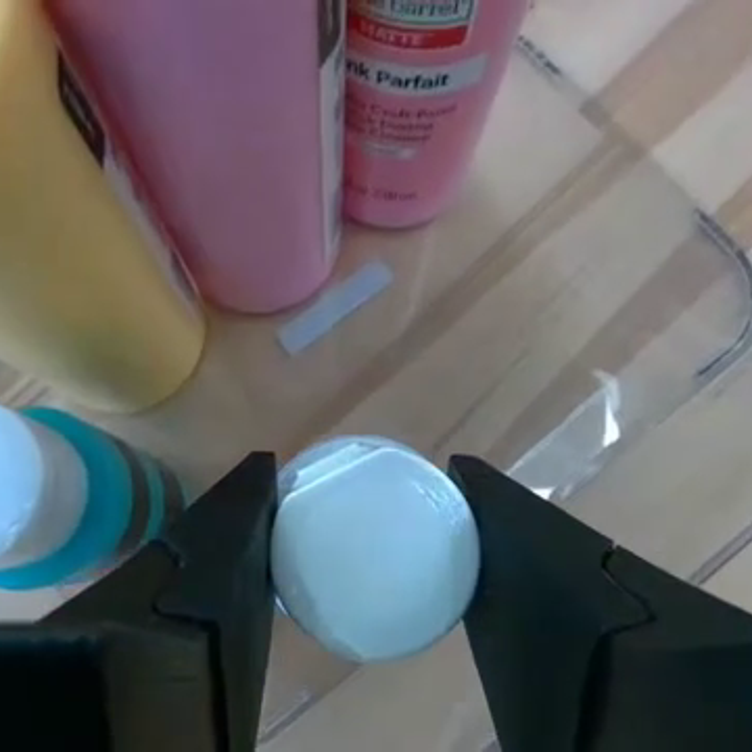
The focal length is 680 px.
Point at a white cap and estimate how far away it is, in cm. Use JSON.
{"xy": [374, 535], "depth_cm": 8.5}
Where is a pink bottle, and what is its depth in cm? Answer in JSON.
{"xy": [431, 44], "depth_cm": 13.2}
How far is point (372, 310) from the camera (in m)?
0.211
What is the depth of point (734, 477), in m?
0.193
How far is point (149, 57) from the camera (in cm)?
9.2
